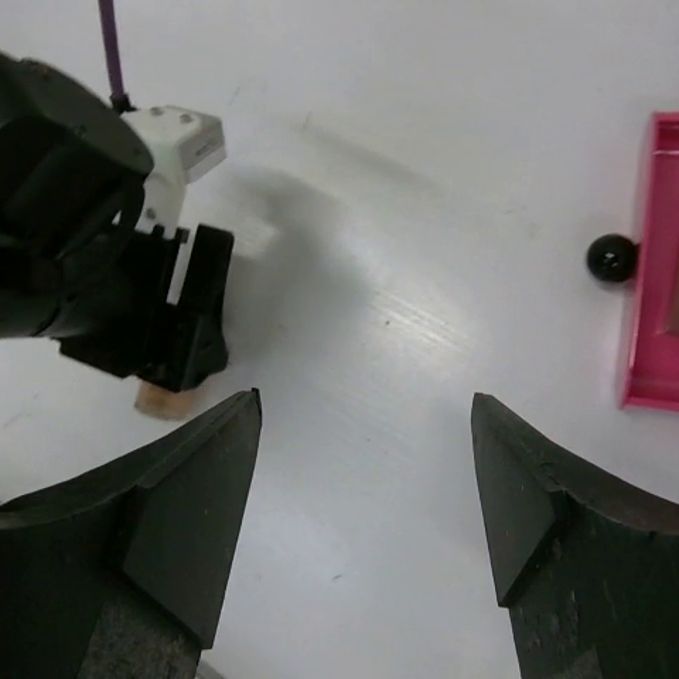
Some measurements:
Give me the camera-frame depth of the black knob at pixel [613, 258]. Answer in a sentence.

From the viewpoint of this photo, the black knob at pixel [613, 258] is 32.3 cm away.

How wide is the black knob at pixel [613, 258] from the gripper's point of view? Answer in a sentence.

Edge to edge, the black knob at pixel [613, 258] spans 2.8 cm.

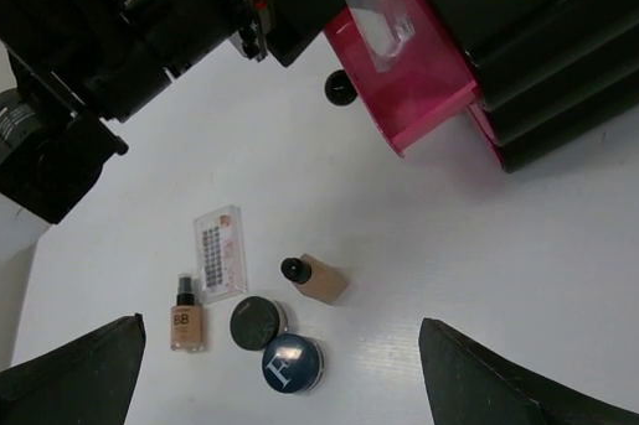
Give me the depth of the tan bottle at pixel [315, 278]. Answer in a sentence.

From the viewpoint of this photo, the tan bottle at pixel [315, 278] is 48.3 cm away.

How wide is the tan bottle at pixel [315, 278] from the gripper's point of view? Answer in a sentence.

Edge to edge, the tan bottle at pixel [315, 278] spans 3.7 cm.

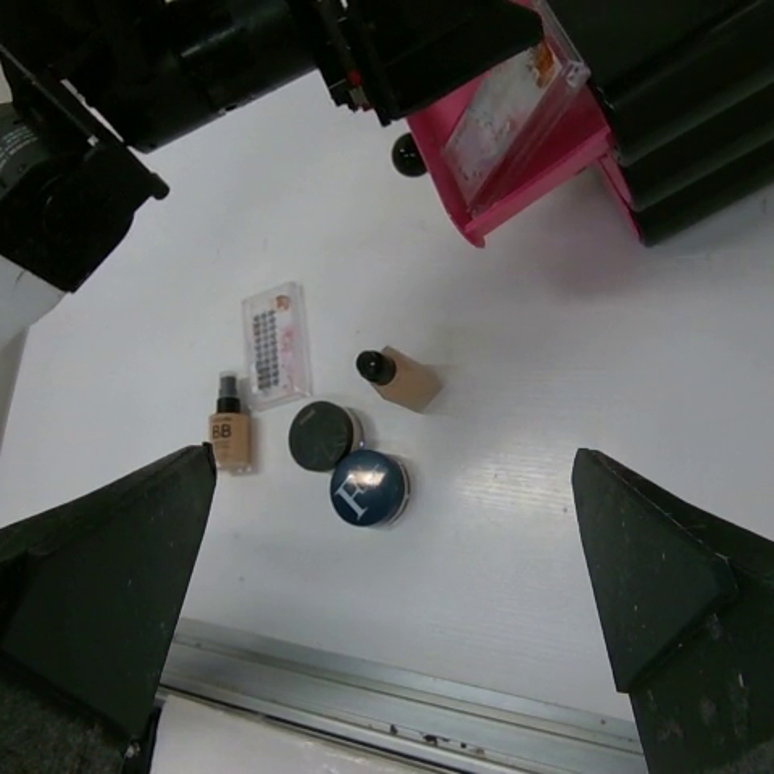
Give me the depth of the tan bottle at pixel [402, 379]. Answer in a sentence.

From the viewpoint of this photo, the tan bottle at pixel [402, 379] is 48.6 cm away.

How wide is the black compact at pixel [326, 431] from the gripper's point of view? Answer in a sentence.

Edge to edge, the black compact at pixel [326, 431] spans 6.6 cm.

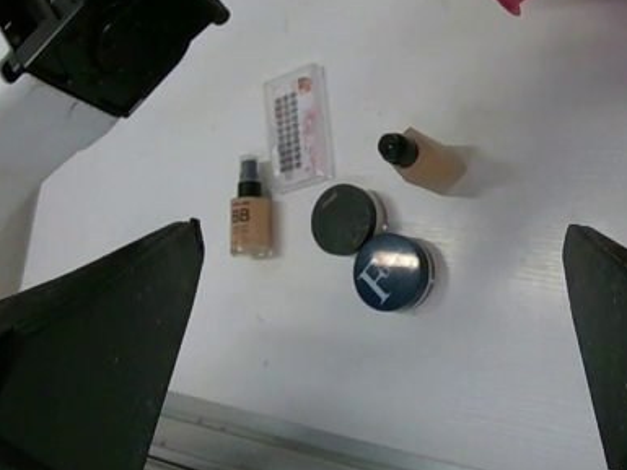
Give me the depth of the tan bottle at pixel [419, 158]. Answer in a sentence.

From the viewpoint of this photo, the tan bottle at pixel [419, 158] is 47.6 cm away.

